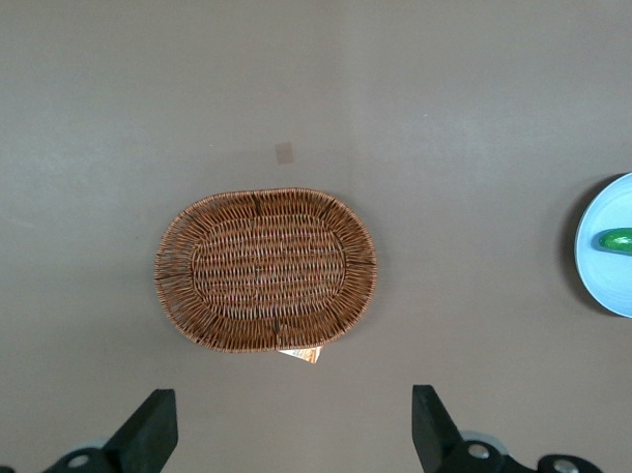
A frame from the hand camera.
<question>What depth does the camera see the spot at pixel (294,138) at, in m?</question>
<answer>0.562 meters</answer>
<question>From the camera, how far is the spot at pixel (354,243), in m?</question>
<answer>0.557 meters</answer>
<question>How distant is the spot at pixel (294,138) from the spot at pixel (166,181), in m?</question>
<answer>0.190 meters</answer>
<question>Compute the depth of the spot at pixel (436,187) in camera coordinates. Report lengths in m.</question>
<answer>0.573 meters</answer>
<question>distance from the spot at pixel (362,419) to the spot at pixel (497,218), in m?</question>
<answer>0.363 meters</answer>
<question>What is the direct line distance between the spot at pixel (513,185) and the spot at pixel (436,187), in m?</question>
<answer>0.111 meters</answer>
